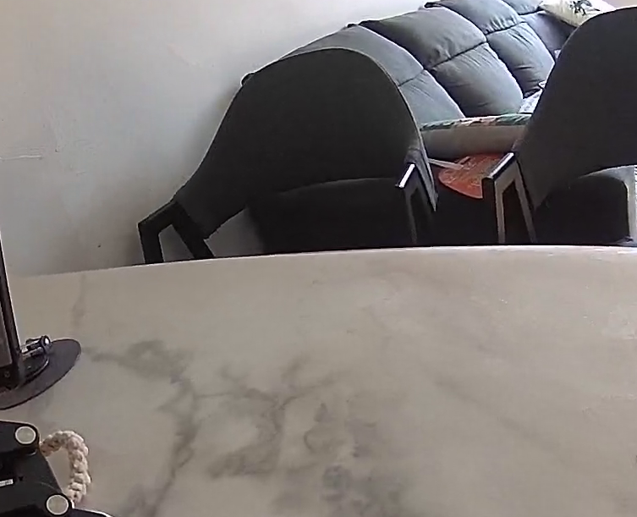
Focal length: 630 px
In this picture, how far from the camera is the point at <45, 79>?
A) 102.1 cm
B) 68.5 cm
A) 102.1 cm

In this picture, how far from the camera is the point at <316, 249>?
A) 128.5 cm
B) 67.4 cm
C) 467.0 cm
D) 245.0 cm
A) 128.5 cm

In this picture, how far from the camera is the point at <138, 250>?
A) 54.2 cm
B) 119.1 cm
B) 119.1 cm

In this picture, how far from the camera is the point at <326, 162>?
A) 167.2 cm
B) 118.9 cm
B) 118.9 cm

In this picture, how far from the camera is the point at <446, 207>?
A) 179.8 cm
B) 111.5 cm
B) 111.5 cm

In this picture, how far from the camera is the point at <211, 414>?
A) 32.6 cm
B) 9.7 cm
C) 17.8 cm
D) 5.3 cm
A) 32.6 cm

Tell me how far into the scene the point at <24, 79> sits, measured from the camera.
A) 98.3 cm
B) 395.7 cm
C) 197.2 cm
A) 98.3 cm

